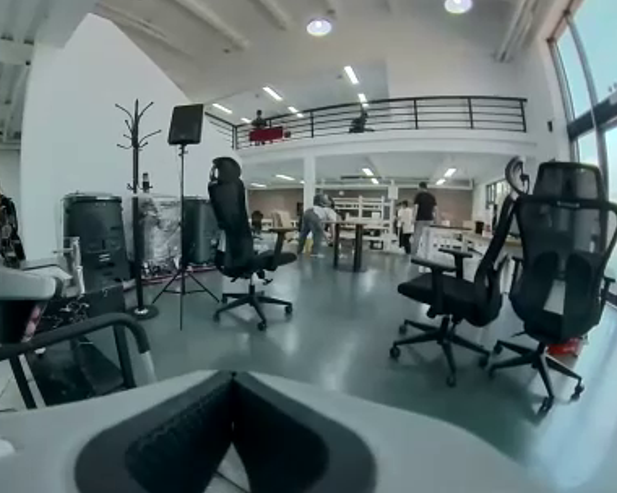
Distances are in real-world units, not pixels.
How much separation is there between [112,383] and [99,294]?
491mm

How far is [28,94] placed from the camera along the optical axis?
858 mm

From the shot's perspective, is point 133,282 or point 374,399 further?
point 133,282

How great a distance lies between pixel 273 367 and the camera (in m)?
1.274

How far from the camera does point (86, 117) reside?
59.59 inches

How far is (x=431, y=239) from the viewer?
3.053 m

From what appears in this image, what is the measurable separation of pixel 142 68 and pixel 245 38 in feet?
13.728

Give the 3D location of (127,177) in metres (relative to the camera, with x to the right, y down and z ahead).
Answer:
(-1.965, -0.807, 2.173)

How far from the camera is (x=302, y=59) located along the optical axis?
5556 millimetres

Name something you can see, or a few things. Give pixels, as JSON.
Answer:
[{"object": "stand", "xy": [138, 213]}]

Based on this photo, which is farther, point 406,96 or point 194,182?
point 406,96

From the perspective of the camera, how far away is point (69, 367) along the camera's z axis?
0.756 metres

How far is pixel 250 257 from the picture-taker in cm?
162.4

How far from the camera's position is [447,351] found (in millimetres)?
1345

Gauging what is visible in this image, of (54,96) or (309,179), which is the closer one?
(54,96)

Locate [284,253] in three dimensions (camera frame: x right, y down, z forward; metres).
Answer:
(-0.171, 0.055, 1.824)

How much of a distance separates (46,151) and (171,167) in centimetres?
187.8

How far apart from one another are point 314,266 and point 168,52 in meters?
6.945
